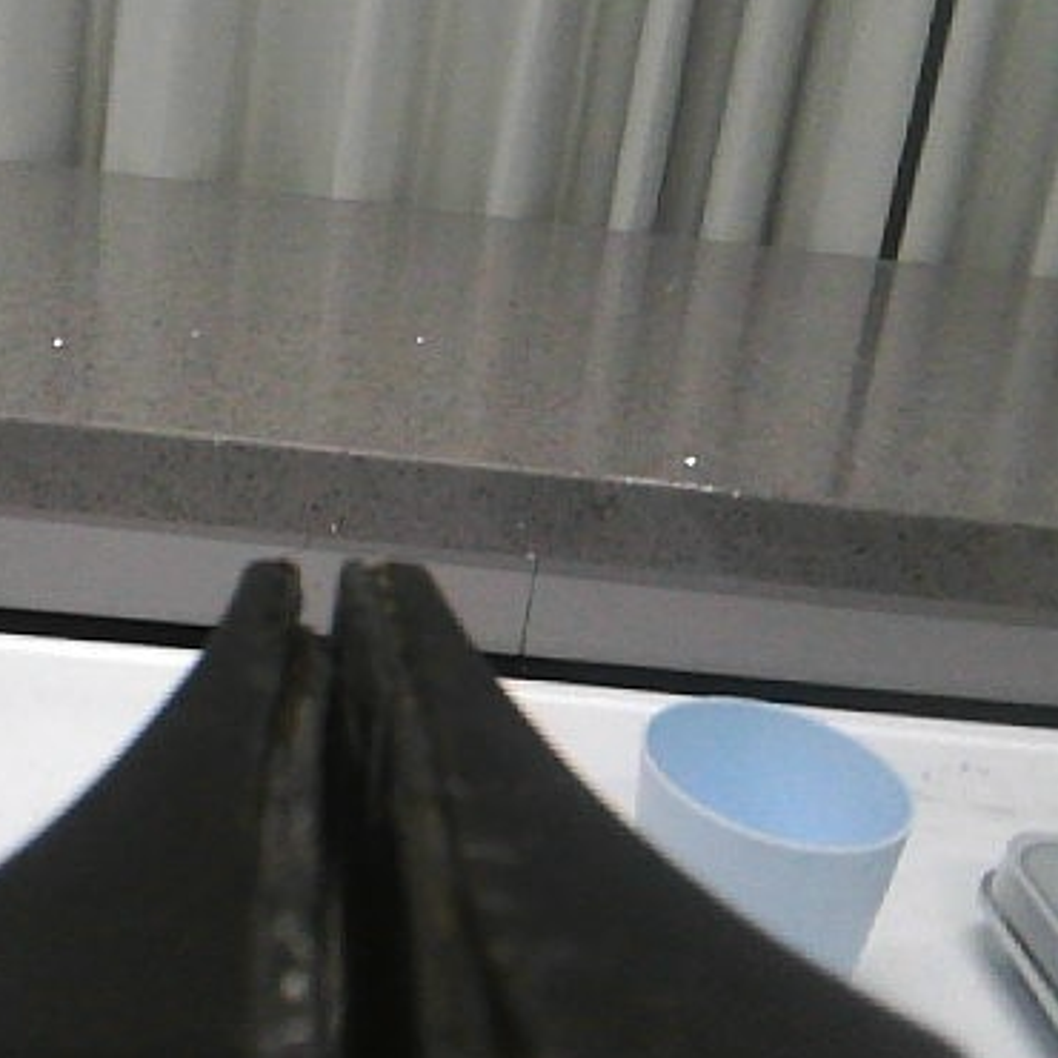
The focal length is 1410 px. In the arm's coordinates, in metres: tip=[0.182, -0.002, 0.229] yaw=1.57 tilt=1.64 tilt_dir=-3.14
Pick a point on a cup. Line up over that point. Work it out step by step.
Cup: pixel (759, 799)
Where the gripper would land: below the picture
Offset right in the picture ≈ 0.149 m
Offset up in the picture ≈ 0.276 m
Picture right, in the arm's axes = (cos(yaw), sin(yaw)) = (cos(1.57), sin(1.57)) = (0.001, 1.000)
Picture up, in the arm's axes = (-sin(yaw), cos(yaw)) = (-1.000, 0.001)
Move = offset right · picture right + offset up · picture up = 0.149 · (0.001, 1.000) + 0.276 · (-1.000, 0.001) = (-0.276, 0.149) m
New position = tip + move = (0.182, -0.002) + (-0.276, 0.149) = (-0.094, 0.147) m
Length of the move = √((-0.276)² + 0.149²) = 0.314 m
Lined up before moving (within 0.02 m)? 0.314 ≥ 0.02, so no
